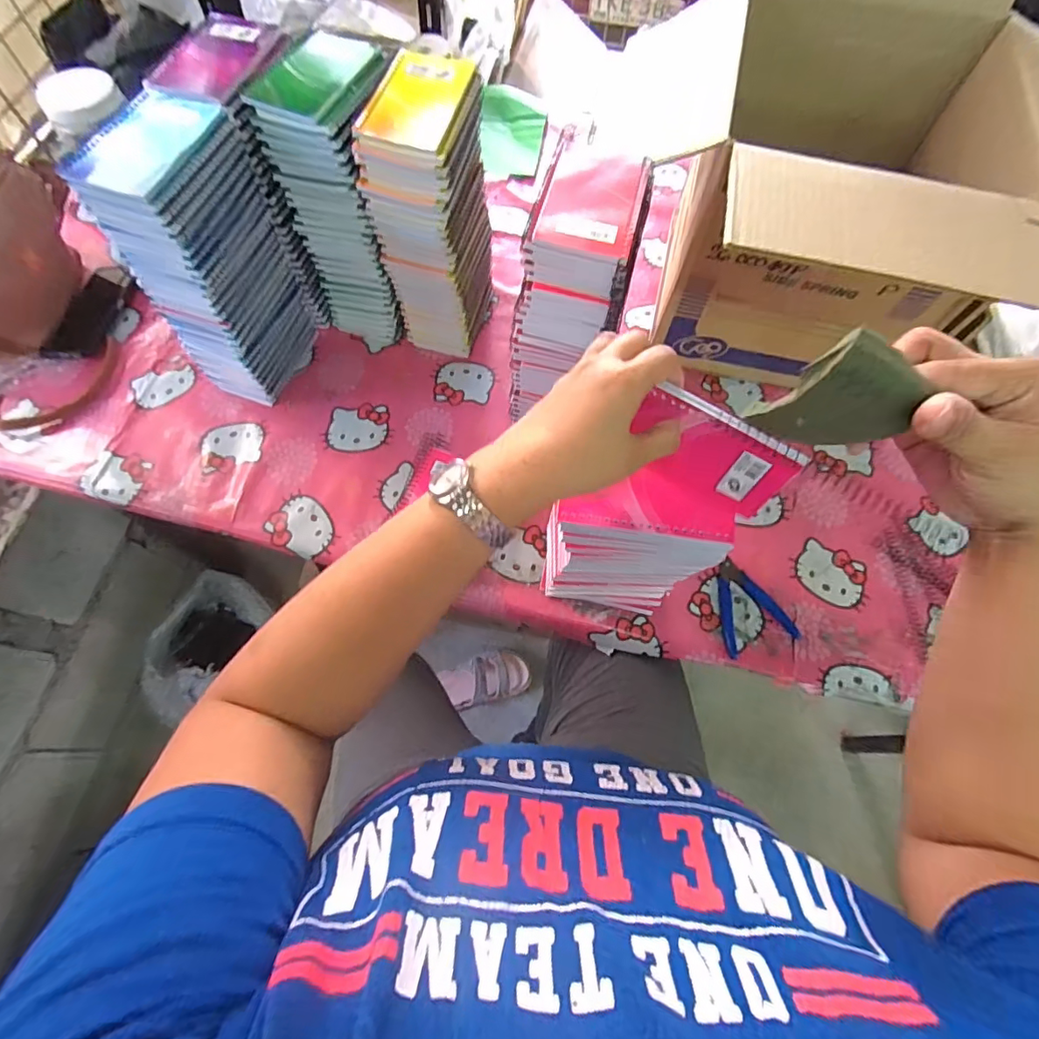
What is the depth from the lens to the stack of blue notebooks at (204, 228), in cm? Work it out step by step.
Edge pixels: (123, 107), (295, 375)
True size across the line of sight ≈ 36.4 cm
Size in pixels = √((295 − 123)² + (375 − 107)²) = 318 px
Focal length ≈ 520 px
Depth = focal length × true size ÷ size in pixels = 520 × 36.4 ÷ 318 = 59.5 cm
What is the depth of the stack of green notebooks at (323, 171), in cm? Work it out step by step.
Edge pixels: (325, 31), (342, 331)
True size across the line of sight ≈ 36.2 cm
Size in pixels = √((342 − 325)² + (331 − 31)²) = 300 px
Depth = focal length × true size ÷ size in pixels = 520 × 36.2 ÷ 300 = 62.7 cm
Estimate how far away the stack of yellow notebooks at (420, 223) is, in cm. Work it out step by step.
Edge pixels: (413, 51), (432, 352)
True size across the line of sight ≈ 36.5 cm
Size in pixels = √((432 − 413)² + (352 − 51)²) = 302 px
Depth = focal length × true size ÷ size in pixels = 520 × 36.5 ÷ 302 = 62.8 cm
